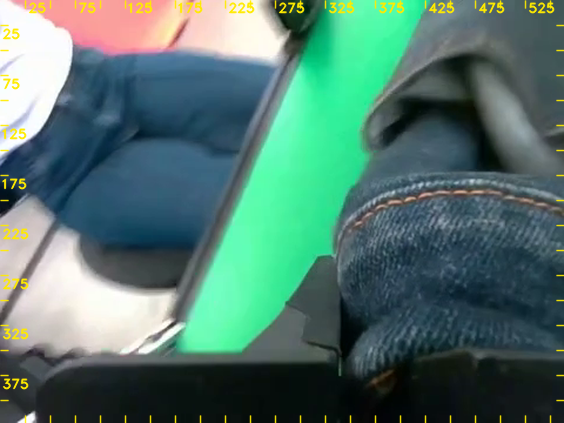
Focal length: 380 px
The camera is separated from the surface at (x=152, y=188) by 51cm.
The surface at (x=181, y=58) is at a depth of 56cm.
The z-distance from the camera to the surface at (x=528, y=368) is 3cm.
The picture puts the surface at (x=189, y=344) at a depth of 30cm.
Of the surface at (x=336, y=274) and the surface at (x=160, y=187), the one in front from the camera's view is the surface at (x=336, y=274).
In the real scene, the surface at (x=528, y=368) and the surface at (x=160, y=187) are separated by 51cm, point to point.
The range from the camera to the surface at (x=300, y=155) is 32cm.
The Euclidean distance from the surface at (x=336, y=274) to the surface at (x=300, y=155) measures 24cm.
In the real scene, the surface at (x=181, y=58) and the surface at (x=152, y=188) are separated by 20cm, point to point.
